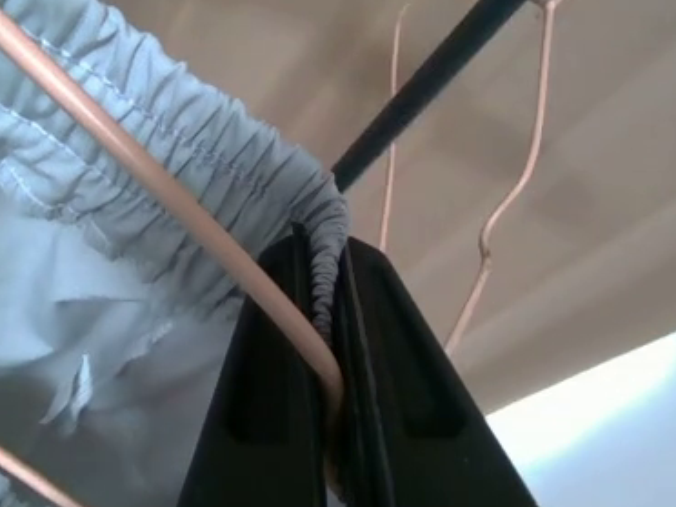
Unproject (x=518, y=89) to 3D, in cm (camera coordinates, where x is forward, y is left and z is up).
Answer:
(73.6, -21.4, 19.5)

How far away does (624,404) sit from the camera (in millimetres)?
971

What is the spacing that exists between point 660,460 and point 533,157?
0.51m

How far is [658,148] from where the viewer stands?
31.71 inches

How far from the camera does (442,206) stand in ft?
2.84

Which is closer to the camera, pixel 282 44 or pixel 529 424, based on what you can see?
pixel 282 44

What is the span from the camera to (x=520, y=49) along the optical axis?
27.52 inches

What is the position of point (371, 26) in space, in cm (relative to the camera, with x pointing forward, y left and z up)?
(66.3, -3.5, 24.9)

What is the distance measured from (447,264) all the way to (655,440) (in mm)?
406

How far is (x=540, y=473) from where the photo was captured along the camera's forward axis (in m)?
1.05

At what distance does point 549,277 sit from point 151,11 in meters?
0.69

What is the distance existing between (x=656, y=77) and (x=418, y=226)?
1.125 feet

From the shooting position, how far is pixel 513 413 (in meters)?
1.13

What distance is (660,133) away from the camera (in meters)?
0.79

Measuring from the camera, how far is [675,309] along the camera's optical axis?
3.050ft

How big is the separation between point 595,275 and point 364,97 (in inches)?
18.43

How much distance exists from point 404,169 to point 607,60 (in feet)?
0.87

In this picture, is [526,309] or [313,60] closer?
[313,60]

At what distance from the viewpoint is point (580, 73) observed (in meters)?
0.73

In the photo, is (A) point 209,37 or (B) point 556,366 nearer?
(A) point 209,37

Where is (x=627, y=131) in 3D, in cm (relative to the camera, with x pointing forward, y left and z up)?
(79.1, -36.6, 15.4)
